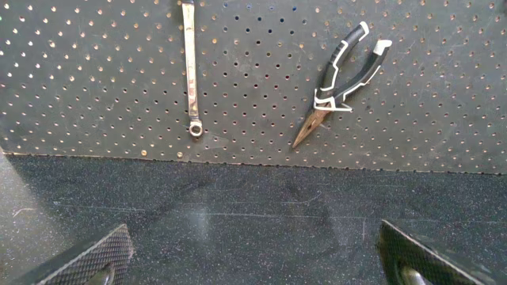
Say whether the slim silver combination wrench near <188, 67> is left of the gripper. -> yes
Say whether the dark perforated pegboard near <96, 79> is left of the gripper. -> yes
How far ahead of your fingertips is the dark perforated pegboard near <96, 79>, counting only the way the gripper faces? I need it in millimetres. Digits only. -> 246
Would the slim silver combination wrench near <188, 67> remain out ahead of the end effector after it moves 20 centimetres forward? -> yes
